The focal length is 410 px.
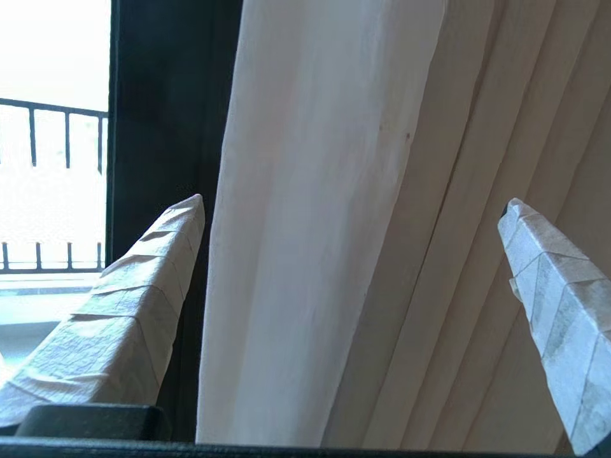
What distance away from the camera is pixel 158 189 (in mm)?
421

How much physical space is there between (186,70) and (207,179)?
10.9cm

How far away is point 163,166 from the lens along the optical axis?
1.367 feet

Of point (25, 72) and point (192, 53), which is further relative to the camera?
point (25, 72)

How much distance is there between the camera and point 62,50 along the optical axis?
172.3cm

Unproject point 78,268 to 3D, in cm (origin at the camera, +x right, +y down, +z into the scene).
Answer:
(-108.0, 19.2, 199.5)

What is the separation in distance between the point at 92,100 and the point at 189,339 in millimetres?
1704

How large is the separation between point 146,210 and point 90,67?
1692 mm

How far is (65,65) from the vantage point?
1746mm

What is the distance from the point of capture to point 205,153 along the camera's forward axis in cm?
42.8

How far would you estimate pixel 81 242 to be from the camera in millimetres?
1954

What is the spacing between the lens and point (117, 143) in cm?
39.7

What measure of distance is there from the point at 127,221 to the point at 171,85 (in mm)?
142

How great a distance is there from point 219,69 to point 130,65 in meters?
0.081

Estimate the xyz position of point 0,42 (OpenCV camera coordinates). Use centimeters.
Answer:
(-118.0, -72.5, 163.8)

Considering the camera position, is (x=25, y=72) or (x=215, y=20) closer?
(x=215, y=20)

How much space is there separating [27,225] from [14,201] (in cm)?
11.7

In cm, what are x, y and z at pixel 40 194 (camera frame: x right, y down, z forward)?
(-114.4, -14.6, 181.3)

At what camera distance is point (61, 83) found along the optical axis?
1761mm

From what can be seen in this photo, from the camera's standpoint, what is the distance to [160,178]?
419mm
